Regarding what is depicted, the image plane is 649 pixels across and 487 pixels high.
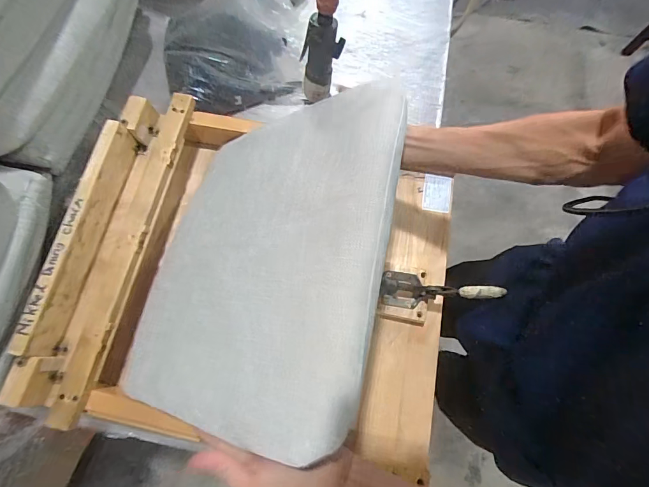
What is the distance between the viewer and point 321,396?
0.299 m

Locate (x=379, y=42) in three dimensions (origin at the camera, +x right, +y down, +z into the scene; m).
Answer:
(0.117, -0.428, 0.764)

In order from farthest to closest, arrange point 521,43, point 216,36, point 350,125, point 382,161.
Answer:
point 521,43
point 216,36
point 350,125
point 382,161

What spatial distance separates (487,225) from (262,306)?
4.131 feet

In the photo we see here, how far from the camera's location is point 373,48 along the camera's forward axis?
0.759 meters

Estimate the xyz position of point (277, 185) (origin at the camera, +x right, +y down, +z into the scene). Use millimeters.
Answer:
(-56, -68, 426)

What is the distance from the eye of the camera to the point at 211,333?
39.1 centimetres

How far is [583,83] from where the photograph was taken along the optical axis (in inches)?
63.86

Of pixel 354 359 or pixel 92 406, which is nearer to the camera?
pixel 354 359

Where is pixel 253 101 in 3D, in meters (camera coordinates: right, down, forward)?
(-0.141, -0.283, 0.713)

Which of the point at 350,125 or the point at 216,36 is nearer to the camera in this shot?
the point at 350,125

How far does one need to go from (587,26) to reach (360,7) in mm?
1452

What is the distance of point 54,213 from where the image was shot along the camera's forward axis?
649 millimetres

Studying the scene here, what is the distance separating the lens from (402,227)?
62.8 centimetres

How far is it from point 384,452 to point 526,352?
0.249 metres

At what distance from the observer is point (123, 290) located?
0.534 meters

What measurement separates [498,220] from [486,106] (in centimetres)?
64.3

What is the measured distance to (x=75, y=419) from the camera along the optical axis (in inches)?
18.72

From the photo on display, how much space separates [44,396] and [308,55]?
64.4 cm

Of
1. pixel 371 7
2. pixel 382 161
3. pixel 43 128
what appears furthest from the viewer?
pixel 371 7

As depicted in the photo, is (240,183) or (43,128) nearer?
(240,183)

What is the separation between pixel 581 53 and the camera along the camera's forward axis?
1.625 m

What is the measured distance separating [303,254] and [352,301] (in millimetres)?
65
